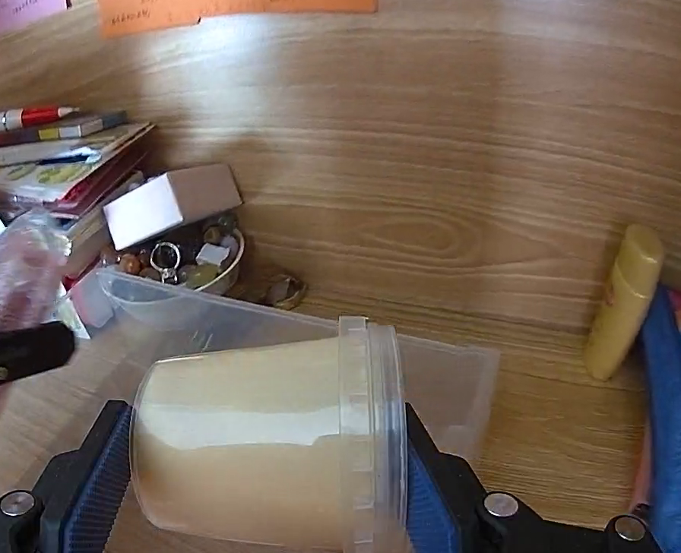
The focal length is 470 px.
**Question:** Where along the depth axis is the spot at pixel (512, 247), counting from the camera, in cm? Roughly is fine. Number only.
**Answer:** 31

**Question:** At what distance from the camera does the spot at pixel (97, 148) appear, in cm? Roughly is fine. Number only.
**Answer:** 28

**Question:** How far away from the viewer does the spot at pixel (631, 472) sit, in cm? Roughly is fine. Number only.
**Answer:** 23

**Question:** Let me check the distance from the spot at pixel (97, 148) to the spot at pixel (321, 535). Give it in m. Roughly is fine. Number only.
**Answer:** 0.29

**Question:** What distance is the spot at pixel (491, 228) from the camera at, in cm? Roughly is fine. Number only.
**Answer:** 31

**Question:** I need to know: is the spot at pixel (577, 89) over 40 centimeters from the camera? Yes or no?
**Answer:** no

